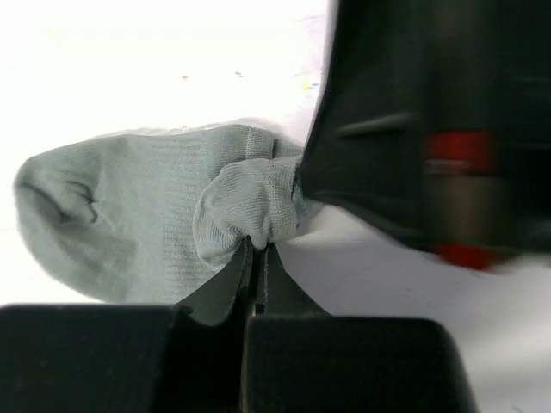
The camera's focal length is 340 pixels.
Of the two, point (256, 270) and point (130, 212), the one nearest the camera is point (256, 270).
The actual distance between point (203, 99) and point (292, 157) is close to 5.3 cm.
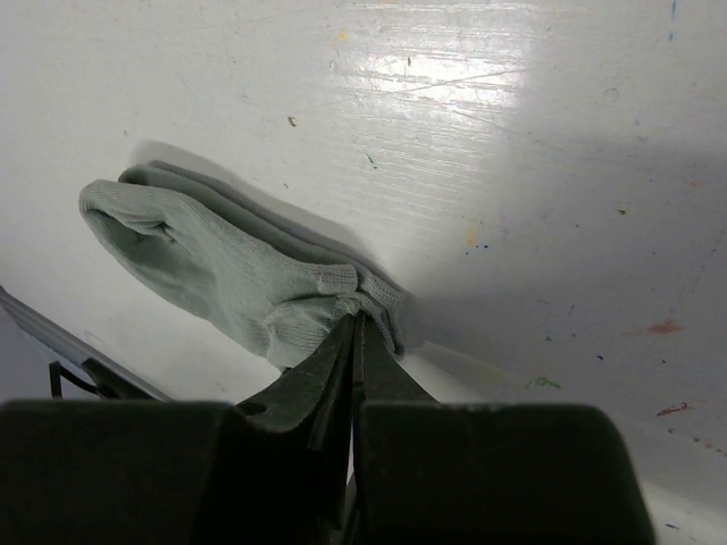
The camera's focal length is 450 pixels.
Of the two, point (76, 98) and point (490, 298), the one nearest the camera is point (490, 298).
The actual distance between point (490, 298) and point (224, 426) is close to 9.7 cm.
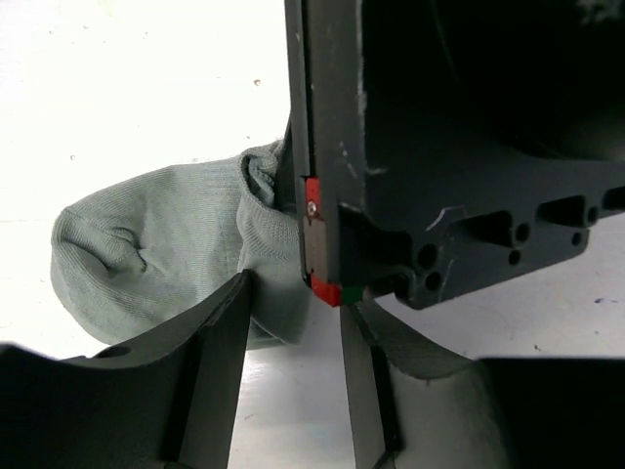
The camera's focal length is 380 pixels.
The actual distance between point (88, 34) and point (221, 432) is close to 16.9 cm.
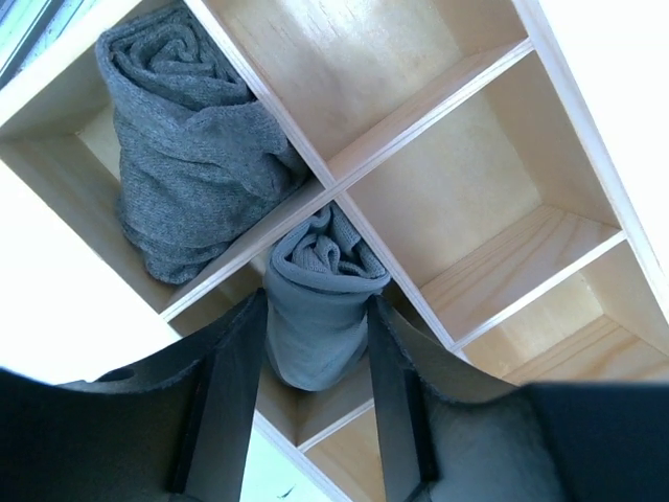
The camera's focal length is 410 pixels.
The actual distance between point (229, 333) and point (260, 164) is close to 5.4 cm.
